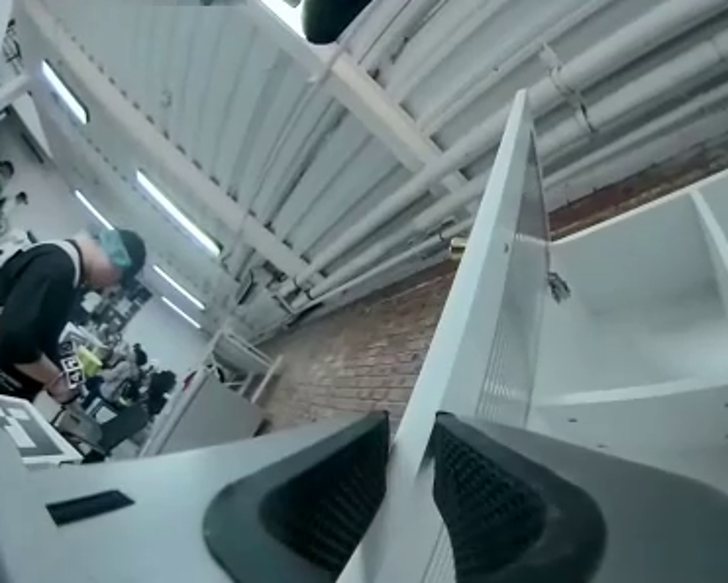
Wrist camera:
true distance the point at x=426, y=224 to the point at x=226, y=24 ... 1.8 m.
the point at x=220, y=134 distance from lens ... 2.2 m.
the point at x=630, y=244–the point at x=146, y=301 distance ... 6.2 m.
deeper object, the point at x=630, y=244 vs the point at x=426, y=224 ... The point at x=426, y=224.
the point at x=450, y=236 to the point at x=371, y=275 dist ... 0.7 m.
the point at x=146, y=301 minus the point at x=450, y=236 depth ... 3.4 m.
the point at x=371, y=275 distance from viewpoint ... 2.0 m.
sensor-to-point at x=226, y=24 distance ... 1.4 m.
